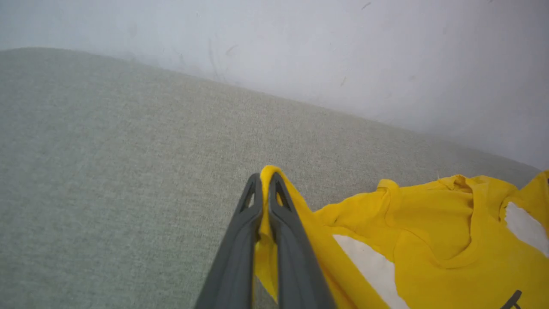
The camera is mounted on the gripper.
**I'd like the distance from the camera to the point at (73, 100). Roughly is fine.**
0.22 m

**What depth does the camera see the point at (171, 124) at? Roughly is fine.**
0.23 m

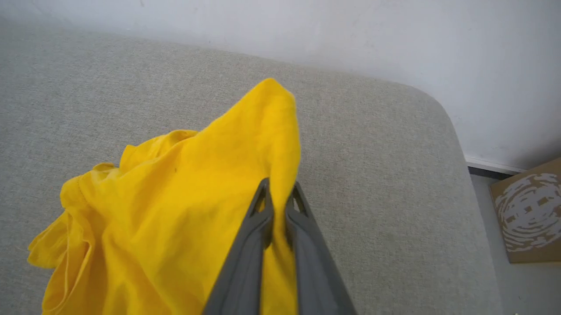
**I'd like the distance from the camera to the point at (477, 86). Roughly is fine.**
0.42 m

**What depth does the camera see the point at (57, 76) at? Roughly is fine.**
0.27 m

